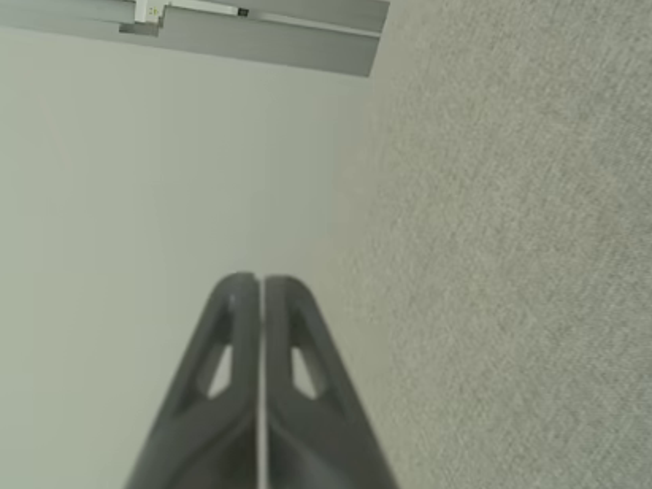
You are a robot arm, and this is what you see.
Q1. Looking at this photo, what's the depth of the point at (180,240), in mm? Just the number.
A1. 850

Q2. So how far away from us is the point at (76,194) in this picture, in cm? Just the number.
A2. 79.3

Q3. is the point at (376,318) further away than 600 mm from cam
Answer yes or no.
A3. no

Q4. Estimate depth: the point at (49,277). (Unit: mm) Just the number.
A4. 849

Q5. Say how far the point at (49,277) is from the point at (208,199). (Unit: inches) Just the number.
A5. 8.0

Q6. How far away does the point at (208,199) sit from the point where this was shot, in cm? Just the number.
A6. 82.6

